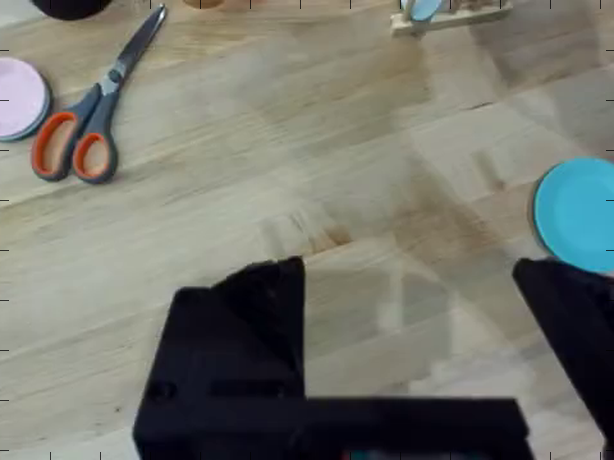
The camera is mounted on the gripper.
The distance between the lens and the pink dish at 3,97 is 17.6 inches.
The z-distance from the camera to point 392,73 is 18.9 inches.
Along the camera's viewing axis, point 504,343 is 17.3 inches out.
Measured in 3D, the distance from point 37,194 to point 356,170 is 12.1 inches.
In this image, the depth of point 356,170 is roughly 18.2 inches.
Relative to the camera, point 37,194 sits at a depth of 17.4 inches.
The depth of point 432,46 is 19.2 inches.
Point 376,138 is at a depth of 18.4 inches.
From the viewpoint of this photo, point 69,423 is 16.1 inches away.
